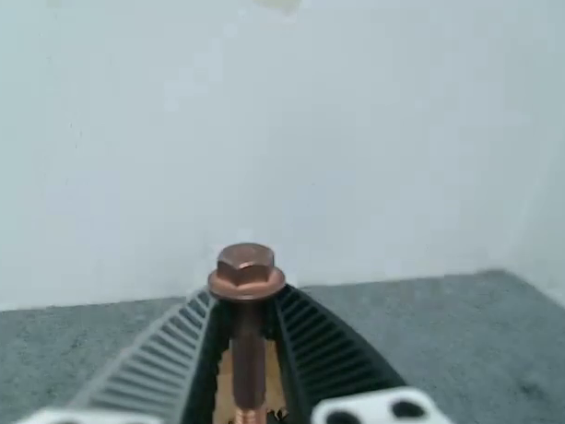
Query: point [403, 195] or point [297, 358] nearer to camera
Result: Point [297, 358]
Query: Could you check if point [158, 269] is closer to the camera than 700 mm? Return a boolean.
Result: True
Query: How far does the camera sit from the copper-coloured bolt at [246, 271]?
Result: 109 mm
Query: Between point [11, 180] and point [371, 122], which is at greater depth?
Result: Point [371, 122]
